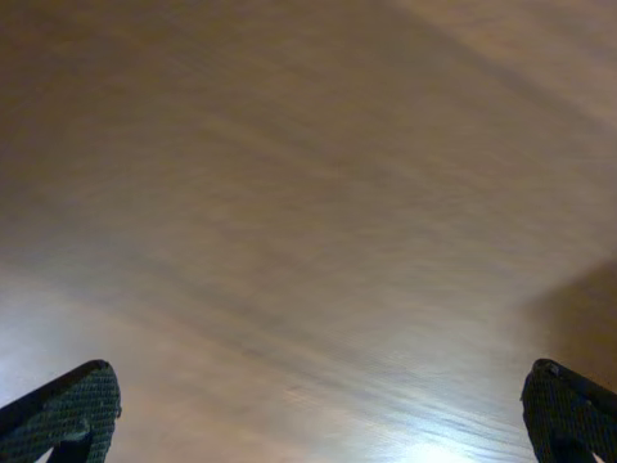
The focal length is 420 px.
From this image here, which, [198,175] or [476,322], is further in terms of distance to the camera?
[476,322]

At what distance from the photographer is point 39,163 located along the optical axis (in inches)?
11.14

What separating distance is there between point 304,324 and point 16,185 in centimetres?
21.7

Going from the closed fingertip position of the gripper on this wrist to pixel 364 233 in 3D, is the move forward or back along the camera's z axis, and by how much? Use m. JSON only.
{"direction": "forward", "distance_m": 0.206}

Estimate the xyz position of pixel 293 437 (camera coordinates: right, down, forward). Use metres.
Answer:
(-0.011, 0.160, 0.322)

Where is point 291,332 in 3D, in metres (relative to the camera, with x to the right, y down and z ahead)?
(-0.012, 0.074, 0.309)

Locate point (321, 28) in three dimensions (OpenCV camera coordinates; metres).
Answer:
(0.009, -0.136, 0.280)

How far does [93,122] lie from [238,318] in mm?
165

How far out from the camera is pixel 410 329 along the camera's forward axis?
314mm

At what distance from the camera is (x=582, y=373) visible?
32.9 cm

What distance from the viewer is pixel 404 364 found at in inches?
12.50

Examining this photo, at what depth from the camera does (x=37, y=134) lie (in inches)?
11.05

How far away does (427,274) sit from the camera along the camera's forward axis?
30.8 centimetres

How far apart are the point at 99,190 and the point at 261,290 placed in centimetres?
12.9

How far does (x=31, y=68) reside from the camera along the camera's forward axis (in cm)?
27.5

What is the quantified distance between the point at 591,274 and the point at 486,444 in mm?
161

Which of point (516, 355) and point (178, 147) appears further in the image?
point (516, 355)

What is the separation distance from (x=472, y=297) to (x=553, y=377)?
0.801 ft

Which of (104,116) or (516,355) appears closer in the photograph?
(104,116)

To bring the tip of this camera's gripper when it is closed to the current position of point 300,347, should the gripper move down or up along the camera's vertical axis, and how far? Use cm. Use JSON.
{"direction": "down", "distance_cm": 5.3}

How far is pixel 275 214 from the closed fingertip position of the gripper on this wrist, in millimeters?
207

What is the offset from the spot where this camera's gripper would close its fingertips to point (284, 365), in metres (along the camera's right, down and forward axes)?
(-0.020, 0.066, 0.217)

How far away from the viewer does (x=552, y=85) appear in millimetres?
293

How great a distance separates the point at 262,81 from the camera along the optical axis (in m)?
0.283

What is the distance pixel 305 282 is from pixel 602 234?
0.763 ft
